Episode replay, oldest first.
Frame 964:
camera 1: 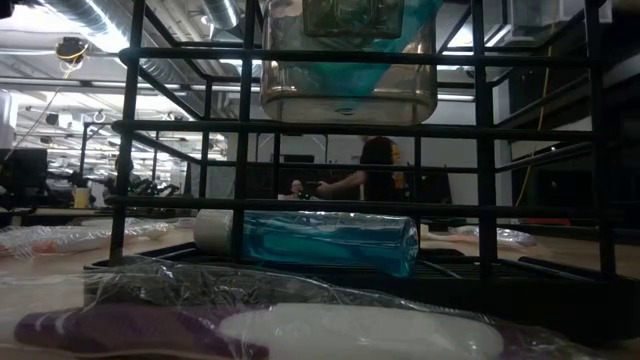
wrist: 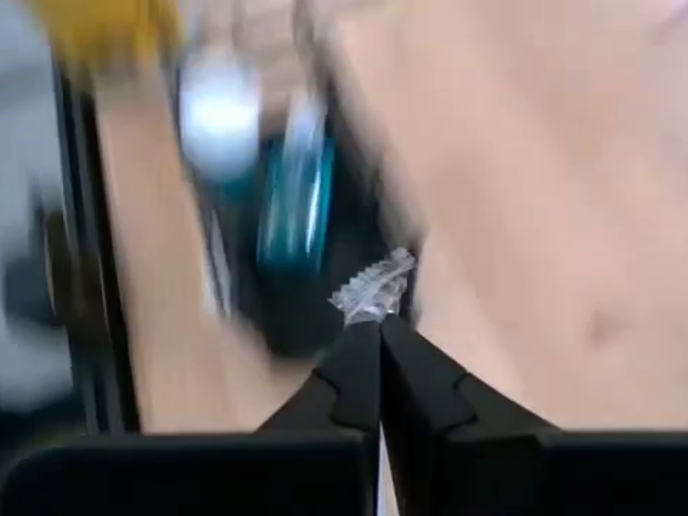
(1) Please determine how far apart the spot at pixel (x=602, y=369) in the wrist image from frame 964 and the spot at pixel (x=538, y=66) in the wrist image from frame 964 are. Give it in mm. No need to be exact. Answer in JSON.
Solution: {"result_mm": 207}
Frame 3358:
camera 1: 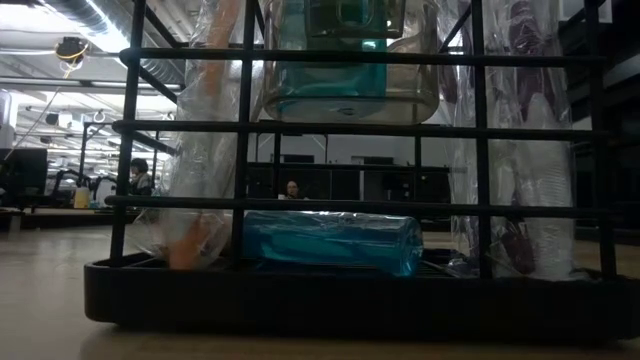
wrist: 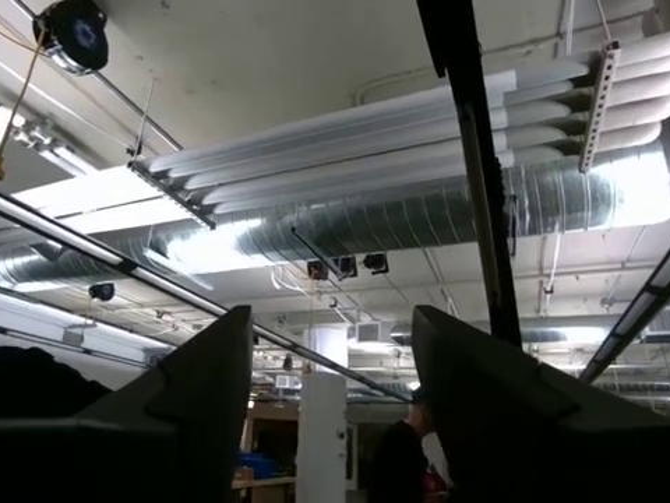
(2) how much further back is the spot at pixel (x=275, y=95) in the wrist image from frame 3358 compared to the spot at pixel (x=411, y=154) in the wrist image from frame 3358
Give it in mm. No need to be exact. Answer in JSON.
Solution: {"result_mm": 332}
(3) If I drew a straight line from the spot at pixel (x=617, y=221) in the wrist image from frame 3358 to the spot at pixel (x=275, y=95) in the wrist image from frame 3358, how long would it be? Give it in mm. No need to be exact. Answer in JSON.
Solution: {"result_mm": 1992}
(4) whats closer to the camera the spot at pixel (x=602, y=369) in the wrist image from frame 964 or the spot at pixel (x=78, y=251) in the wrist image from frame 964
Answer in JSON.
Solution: {"result": "spot at pixel (x=602, y=369) in the wrist image from frame 964"}
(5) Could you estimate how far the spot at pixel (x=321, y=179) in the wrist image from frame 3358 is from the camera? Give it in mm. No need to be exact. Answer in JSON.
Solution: {"result_mm": 2361}
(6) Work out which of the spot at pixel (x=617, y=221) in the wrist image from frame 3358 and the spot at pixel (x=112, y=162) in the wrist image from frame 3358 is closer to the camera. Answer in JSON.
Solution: {"result": "spot at pixel (x=617, y=221) in the wrist image from frame 3358"}
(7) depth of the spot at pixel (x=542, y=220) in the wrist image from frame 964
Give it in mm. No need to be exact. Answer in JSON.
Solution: {"result_mm": 271}
